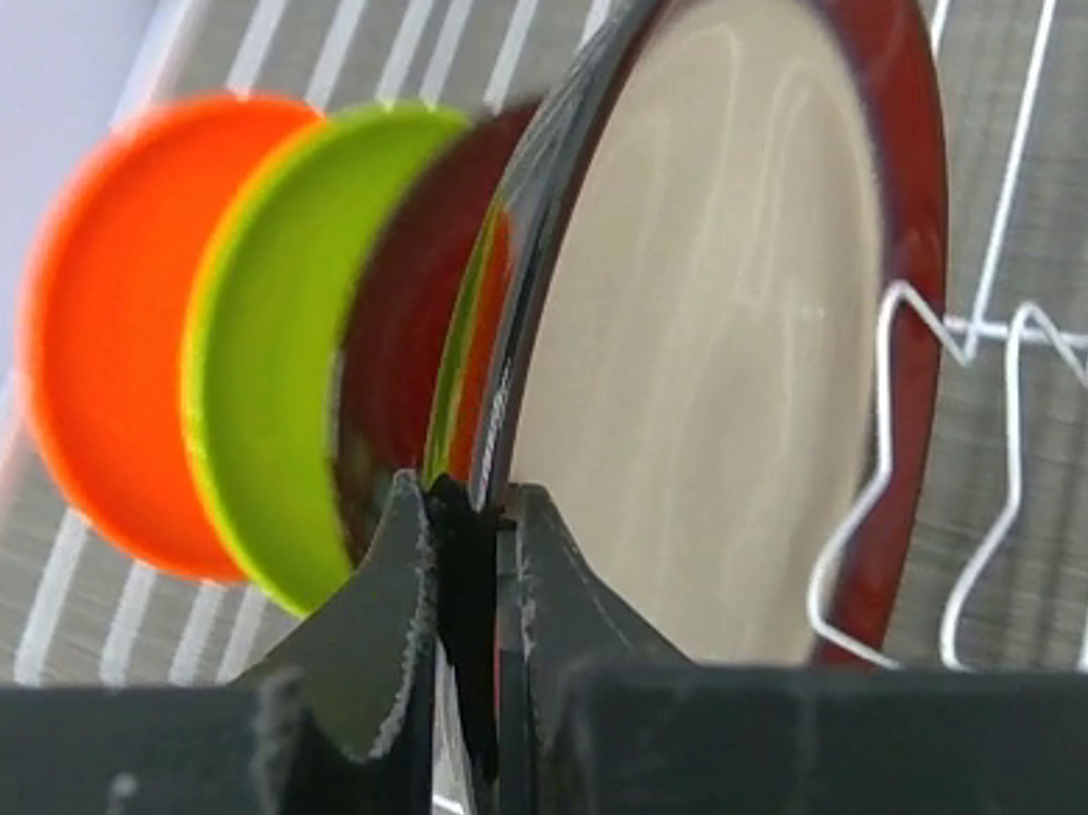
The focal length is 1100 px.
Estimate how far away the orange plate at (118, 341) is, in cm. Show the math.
Physical size ≈ 12.9 cm
Edge pixels: (114, 543), (189, 100)
Size in pixels = sqrt((189 - 114)^2 + (543 - 100)^2) = 449 px
Depth = focal length * physical size / size in pixels = 1100 * 12.9 / 449 = 31.6 cm
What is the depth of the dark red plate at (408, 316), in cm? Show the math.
Physical size ≈ 9.4 cm
Edge pixels: (342, 516), (470, 130)
Size in pixels = sqrt((470 - 342)^2 + (516 - 130)^2) = 407 px
Depth = focal length * physical size / size in pixels = 1100 * 9.4 / 407 = 25.4 cm
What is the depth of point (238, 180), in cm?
33.6
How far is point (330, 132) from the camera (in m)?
0.287
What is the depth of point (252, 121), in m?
0.334
